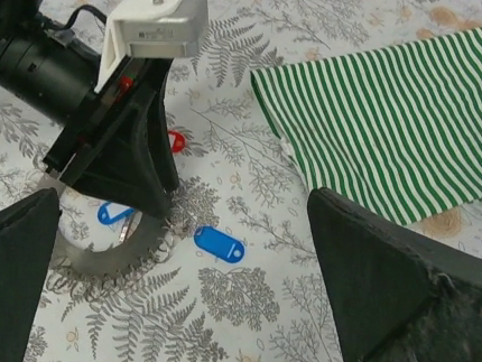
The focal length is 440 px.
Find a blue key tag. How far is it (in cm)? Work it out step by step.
Pixel: (211, 240)
Edge pixels: (195, 231), (243, 256)
Span in the image = sqrt((243 - 195)^2 + (256 - 231)^2) = 54 px
Real span: about 4.9 cm
Depth = focal length * real span / span in the image = 440 * 4.9 / 54 = 39.9 cm
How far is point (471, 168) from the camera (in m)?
0.41
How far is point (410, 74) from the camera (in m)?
0.47
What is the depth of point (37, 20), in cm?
26.6
